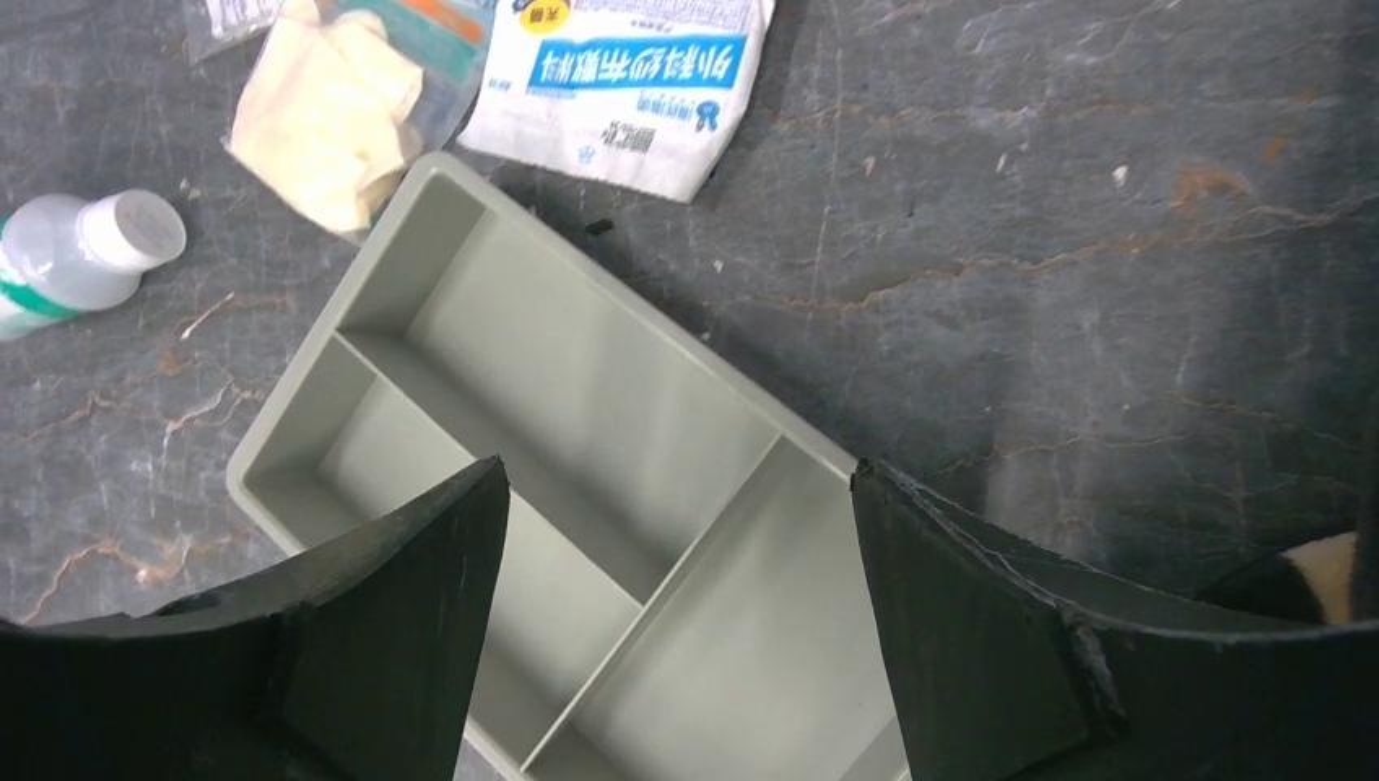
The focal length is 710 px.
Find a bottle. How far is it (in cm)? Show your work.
Location: (78, 248)
Edge pixels: (64, 196), (101, 310)
Apparent size = sqrt((101 - 64)^2 + (310 - 196)^2) = 120 px
Physical size: about 4.5 cm
Depth = focal length * physical size / apparent size = 710 * 4.5 / 120 = 26.6 cm
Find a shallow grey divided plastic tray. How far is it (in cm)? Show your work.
Location: (682, 663)
Edge pixels: (470, 721), (735, 371)
Apparent size = sqrt((735 - 470)^2 + (721 - 371)^2) = 439 px
Physical size: about 13.9 cm
Depth = focal length * physical size / apparent size = 710 * 13.9 / 439 = 22.5 cm
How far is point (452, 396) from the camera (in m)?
0.252
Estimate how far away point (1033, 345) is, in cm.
21.1
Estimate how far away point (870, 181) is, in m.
0.225
